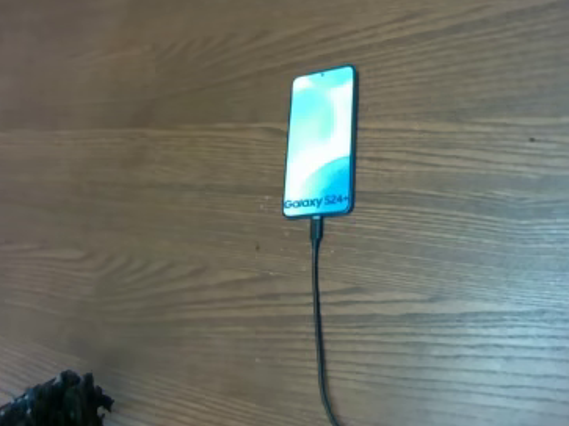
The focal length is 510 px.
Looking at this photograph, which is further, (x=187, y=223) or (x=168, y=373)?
(x=187, y=223)

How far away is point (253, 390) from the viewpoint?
48.8 centimetres

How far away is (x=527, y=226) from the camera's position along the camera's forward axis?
1.298 ft

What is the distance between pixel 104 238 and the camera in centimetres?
65.0

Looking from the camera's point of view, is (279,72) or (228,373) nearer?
(228,373)

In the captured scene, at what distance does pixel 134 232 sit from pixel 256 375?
241mm

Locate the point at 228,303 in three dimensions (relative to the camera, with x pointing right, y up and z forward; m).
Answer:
(-0.055, -0.092, 0.529)

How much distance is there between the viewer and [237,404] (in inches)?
19.39

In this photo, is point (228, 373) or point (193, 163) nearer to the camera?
point (228, 373)

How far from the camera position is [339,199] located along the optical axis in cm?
48.5

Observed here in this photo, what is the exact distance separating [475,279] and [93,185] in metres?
0.50

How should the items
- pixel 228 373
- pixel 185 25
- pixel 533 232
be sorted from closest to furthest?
pixel 533 232, pixel 228 373, pixel 185 25

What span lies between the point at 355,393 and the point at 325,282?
0.339ft

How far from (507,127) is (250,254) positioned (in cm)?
27.8

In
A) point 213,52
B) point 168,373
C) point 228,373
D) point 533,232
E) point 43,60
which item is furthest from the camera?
point 43,60

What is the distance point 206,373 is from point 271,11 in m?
0.41

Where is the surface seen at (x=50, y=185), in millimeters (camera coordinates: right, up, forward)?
(-313, 37, 735)

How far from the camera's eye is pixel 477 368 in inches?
15.24

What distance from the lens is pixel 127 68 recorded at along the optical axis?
72.0 centimetres

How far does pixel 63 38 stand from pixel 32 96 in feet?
0.33

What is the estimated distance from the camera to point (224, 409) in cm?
49.8

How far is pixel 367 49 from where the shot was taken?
0.53 meters

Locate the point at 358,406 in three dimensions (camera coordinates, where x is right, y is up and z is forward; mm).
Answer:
(64, -166, 430)
